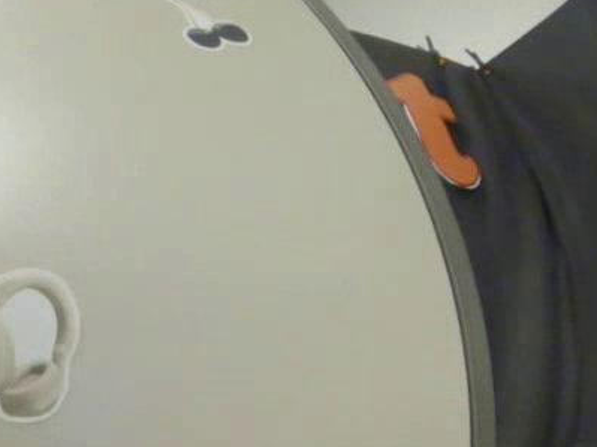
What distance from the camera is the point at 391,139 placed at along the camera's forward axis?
0.831 feet

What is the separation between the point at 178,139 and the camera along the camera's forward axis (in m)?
0.19

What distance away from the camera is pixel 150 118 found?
194mm

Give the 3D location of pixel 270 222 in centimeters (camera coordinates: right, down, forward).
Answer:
(-1.1, 0.0, 19.3)

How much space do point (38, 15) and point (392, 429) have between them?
0.27 metres

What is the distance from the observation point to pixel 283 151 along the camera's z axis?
0.704 ft

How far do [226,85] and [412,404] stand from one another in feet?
0.57

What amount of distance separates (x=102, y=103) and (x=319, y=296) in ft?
0.41

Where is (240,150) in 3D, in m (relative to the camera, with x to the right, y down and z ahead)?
(-0.023, -0.035, 0.204)

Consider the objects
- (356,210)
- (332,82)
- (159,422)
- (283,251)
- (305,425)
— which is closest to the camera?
(159,422)

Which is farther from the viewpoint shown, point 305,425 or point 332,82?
point 332,82

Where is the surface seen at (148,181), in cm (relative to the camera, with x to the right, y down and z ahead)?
(-5.6, -1.9, 17.8)

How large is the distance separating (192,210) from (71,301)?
0.201 ft

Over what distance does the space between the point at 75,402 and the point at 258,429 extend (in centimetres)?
6.5

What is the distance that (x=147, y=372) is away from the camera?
0.471ft

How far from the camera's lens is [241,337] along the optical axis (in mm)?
165

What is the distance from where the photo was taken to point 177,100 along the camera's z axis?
205 mm

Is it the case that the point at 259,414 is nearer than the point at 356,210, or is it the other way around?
the point at 259,414

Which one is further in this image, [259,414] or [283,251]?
[283,251]

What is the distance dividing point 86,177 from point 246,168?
0.216 feet

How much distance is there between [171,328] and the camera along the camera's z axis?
15.4cm

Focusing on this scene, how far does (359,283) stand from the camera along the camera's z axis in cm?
19.9

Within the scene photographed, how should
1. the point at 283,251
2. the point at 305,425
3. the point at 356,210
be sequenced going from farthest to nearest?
1. the point at 356,210
2. the point at 283,251
3. the point at 305,425
